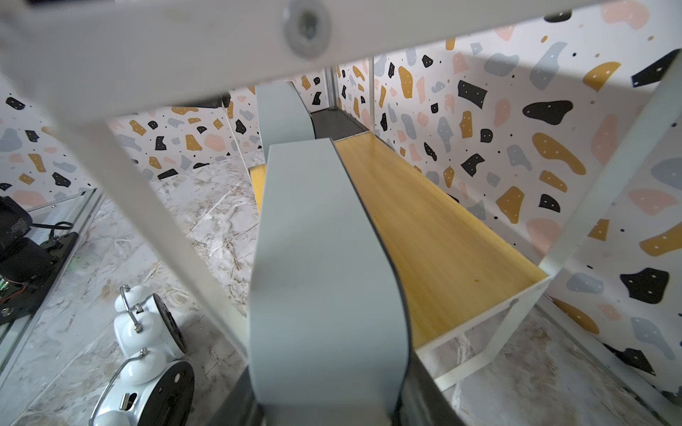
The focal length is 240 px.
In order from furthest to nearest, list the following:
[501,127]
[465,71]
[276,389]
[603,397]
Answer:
[465,71], [501,127], [603,397], [276,389]

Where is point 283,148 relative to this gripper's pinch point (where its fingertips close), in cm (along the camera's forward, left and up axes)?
(5.5, 3.4, 8.7)

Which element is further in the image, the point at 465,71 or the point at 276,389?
the point at 465,71

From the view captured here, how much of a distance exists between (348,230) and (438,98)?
43.1cm

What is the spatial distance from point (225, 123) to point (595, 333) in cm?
91.3

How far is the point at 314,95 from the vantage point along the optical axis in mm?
811

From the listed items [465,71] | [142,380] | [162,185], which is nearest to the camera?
[142,380]

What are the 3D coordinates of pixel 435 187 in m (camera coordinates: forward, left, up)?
(0.271, -0.113, 0.025)

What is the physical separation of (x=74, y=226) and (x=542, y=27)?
95.3cm

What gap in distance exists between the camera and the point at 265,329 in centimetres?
6.3

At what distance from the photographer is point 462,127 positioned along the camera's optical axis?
398 millimetres

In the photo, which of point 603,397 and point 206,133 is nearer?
point 603,397

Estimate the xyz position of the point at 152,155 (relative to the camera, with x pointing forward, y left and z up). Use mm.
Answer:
(723, 559, 158)

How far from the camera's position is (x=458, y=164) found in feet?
1.419

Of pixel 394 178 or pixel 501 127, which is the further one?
pixel 501 127

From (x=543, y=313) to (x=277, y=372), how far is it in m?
0.404

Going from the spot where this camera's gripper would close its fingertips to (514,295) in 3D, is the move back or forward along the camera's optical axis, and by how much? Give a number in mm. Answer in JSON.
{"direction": "forward", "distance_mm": 77}

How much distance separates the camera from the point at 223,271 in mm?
429

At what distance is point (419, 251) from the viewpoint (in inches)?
8.21

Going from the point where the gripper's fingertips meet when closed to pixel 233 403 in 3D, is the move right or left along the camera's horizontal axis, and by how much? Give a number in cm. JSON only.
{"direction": "left", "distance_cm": 2.8}

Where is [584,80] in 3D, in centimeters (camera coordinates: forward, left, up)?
(24.5, -25.5, 12.5)

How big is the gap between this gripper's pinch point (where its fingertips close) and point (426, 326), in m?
0.094

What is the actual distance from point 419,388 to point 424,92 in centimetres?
48.6

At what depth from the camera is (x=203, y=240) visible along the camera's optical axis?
493mm

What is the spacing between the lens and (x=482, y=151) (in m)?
0.376

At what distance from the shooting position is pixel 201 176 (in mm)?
682

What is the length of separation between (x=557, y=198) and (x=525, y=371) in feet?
0.649
